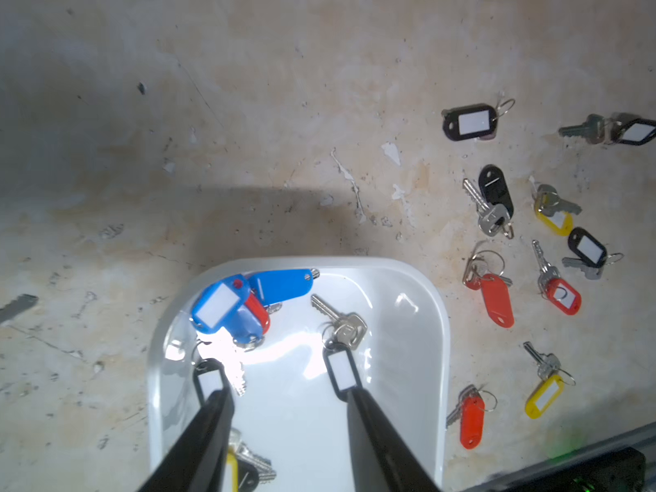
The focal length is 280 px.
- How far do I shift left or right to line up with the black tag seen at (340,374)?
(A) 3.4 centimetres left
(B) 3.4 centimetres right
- (B) 3.4 centimetres right
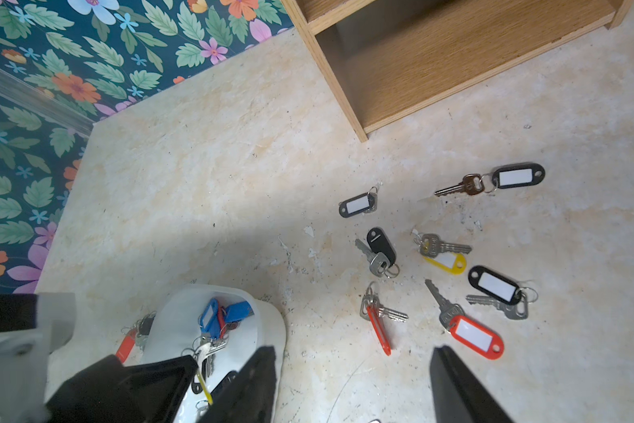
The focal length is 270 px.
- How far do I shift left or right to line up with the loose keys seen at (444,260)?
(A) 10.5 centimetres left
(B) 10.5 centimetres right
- (B) 10.5 centimetres right
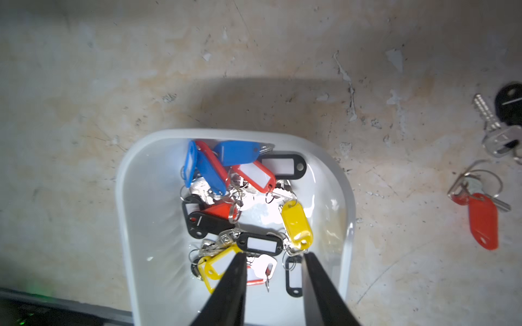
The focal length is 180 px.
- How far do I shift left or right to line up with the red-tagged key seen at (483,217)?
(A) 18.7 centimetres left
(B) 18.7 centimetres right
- (B) 18.7 centimetres right
